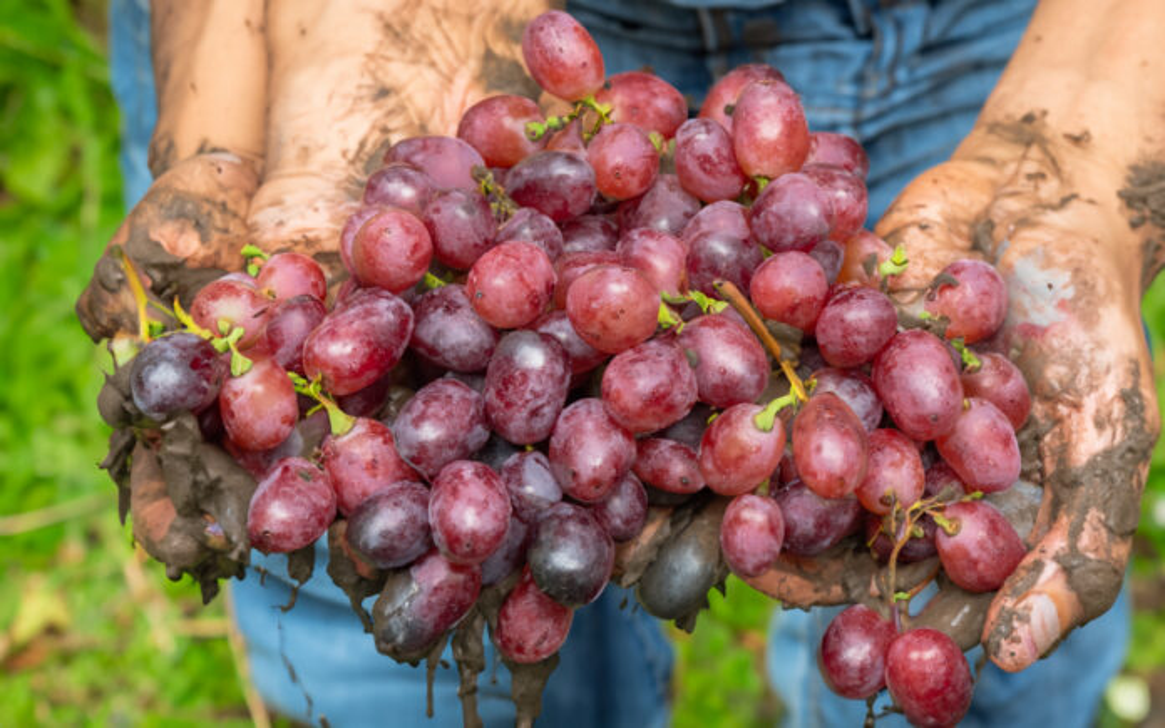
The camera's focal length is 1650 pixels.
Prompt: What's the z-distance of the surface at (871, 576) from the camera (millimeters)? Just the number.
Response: 376

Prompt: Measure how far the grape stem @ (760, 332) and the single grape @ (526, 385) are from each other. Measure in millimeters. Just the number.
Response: 57

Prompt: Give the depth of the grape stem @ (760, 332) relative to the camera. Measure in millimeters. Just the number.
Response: 370

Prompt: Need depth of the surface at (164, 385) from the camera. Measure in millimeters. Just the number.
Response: 347

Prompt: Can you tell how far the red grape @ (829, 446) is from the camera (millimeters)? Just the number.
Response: 347

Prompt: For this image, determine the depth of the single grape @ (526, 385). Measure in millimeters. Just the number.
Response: 350

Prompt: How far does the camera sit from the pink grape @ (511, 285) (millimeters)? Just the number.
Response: 358

